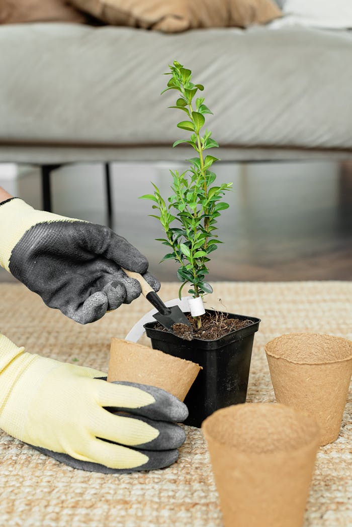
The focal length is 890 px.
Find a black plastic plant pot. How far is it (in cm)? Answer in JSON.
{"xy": [213, 364], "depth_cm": 71.8}
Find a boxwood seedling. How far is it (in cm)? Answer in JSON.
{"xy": [191, 191], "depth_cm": 74.1}
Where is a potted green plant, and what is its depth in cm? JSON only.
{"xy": [193, 258], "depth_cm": 74.7}
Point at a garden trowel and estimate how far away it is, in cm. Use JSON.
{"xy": [163, 311], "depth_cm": 73.9}
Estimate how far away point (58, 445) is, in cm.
68.3
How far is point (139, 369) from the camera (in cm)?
69.7
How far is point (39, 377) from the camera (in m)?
0.717
